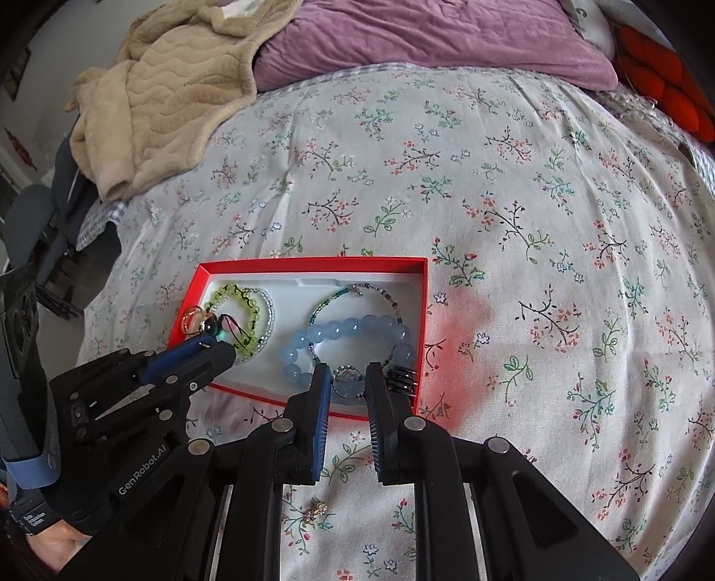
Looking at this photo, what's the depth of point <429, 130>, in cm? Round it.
Point <429, 130> sits about 26 cm away.
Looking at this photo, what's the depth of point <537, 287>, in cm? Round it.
Point <537, 287> sits about 17 cm away.
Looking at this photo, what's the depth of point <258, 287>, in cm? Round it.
Point <258, 287> sits about 20 cm away.
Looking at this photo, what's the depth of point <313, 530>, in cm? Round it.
Point <313, 530> sits about 14 cm away.
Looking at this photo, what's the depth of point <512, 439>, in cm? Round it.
Point <512, 439> sits about 13 cm away.
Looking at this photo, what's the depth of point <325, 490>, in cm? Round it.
Point <325, 490> sits about 16 cm away.
